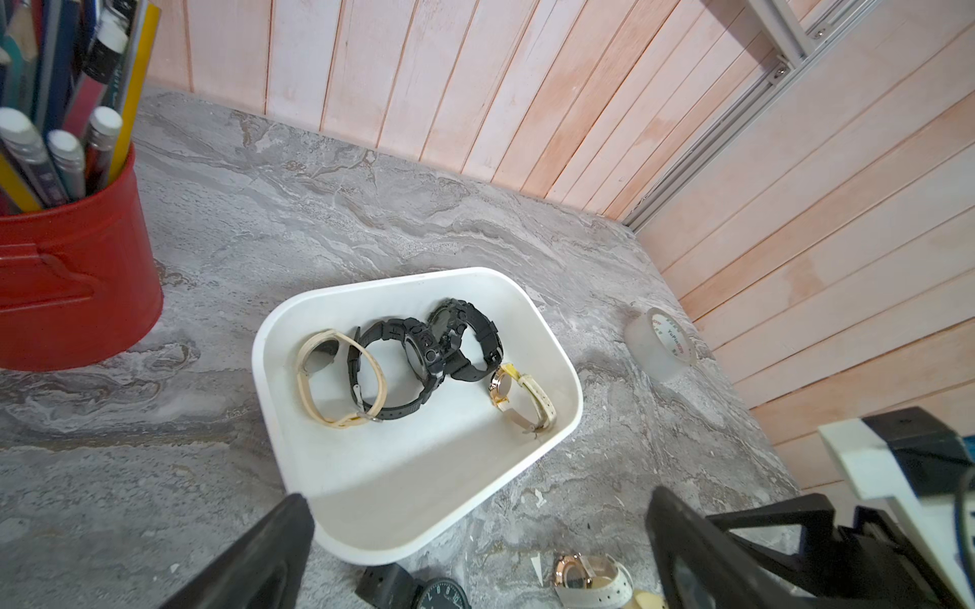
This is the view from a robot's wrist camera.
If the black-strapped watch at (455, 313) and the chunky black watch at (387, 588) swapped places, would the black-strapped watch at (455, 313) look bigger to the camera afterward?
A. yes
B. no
A

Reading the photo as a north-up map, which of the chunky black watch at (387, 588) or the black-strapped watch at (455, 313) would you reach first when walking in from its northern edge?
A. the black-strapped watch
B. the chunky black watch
A

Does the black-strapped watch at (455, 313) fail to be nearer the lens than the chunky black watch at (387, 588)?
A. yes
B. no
A

